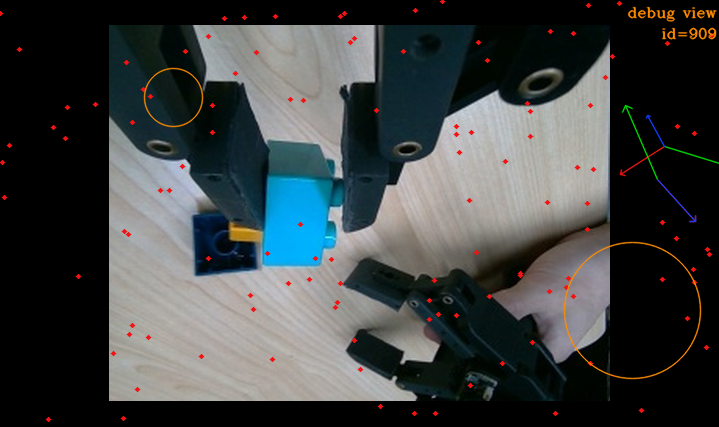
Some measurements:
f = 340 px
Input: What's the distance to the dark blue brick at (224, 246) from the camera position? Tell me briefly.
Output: Around 17.4 cm.
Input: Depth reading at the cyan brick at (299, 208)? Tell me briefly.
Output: Roughly 10.4 cm from the viewpoint.
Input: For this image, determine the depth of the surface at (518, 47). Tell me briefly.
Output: 5.4 cm or so.
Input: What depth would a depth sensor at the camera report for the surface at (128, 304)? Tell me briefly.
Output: 20.6 cm, roughly.
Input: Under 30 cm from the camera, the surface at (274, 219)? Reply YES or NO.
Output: YES.
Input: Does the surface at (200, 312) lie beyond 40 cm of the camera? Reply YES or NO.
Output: NO.
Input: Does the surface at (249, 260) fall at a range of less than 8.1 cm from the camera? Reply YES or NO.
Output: NO.
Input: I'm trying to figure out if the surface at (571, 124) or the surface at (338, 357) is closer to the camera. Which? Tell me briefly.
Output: Looks like the surface at (571, 124).
